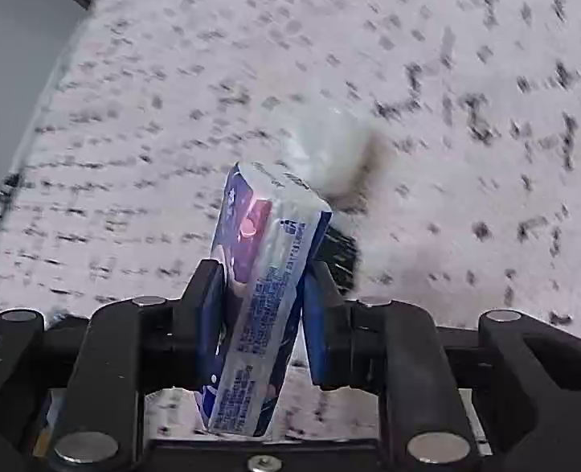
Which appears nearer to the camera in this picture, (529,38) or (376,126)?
(529,38)

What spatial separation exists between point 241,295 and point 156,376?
0.128 ft

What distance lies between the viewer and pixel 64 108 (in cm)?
50.5

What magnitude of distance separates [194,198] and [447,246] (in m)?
0.165

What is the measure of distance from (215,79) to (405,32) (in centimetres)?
14.2

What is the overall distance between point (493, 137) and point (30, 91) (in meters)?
1.460

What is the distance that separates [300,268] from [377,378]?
39 millimetres

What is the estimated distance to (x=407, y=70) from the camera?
0.284 metres

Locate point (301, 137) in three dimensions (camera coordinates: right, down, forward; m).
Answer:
(0.005, -0.042, 0.255)

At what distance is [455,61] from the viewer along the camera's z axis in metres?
0.267

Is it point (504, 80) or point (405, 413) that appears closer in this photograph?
point (405, 413)

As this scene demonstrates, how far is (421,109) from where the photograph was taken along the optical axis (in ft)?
0.891

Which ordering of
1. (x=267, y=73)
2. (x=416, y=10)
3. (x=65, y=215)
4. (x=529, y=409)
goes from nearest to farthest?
(x=529, y=409) → (x=416, y=10) → (x=267, y=73) → (x=65, y=215)

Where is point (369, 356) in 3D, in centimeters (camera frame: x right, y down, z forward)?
(1.3, 2.0, 9.8)

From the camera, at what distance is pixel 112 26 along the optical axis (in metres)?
0.519

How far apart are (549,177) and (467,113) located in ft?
0.178

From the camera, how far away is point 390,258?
0.833 ft

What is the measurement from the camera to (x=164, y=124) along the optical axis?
40.3 cm

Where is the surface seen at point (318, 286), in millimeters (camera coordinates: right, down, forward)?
(6, 10, 121)

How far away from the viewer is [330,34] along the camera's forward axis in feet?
1.092

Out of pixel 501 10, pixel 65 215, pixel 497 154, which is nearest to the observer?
pixel 497 154

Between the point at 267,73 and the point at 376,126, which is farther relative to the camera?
the point at 267,73

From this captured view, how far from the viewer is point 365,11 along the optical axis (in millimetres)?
324
